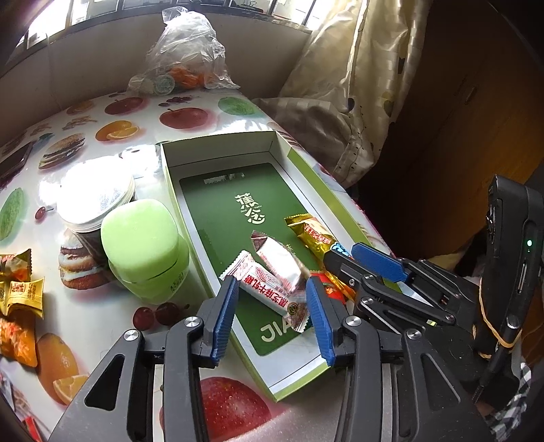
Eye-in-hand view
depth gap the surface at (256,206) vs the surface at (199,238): 1.6 inches
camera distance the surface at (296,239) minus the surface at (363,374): 6.2 inches
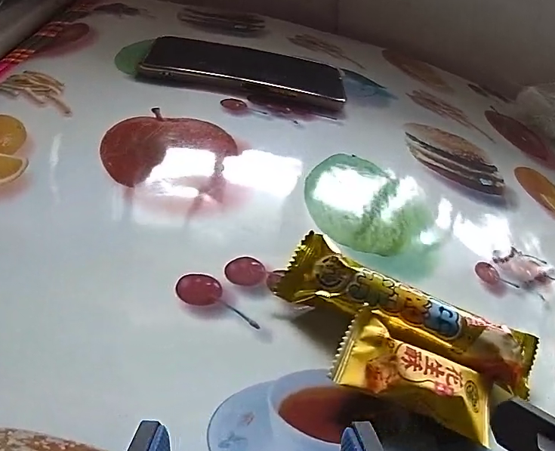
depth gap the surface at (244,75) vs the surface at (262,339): 6.2 inches
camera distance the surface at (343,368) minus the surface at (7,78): -4.8 inches
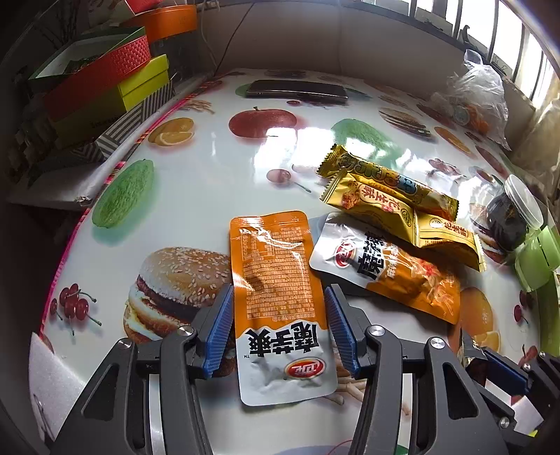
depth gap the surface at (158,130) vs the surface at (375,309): 4.6 inches
